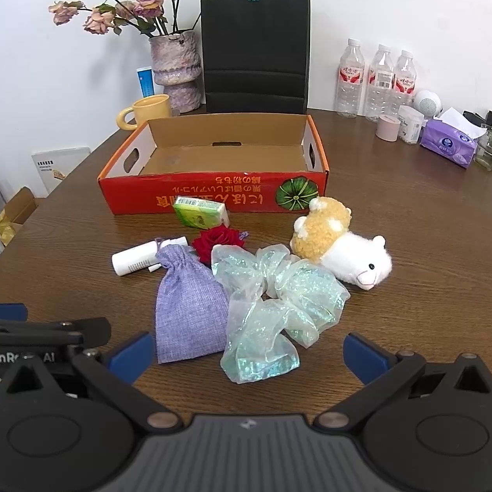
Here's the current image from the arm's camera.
**Question:** How long is the green packet at (196, 212)?
(A) 14 cm (B) 47 cm (C) 25 cm (D) 7 cm
**Answer:** (D)

**Question:** Find which of the white bottle at (352, 61) and the green packet at (196, 212) lies farther from the camera.
(A) the green packet (B) the white bottle
**Answer:** (B)

**Question:** Which one is closer to the lens, the purple drawstring pouch at (191, 302) or the purple tissue pack at (439, 137), in this image?
(A) the purple tissue pack (B) the purple drawstring pouch
**Answer:** (B)

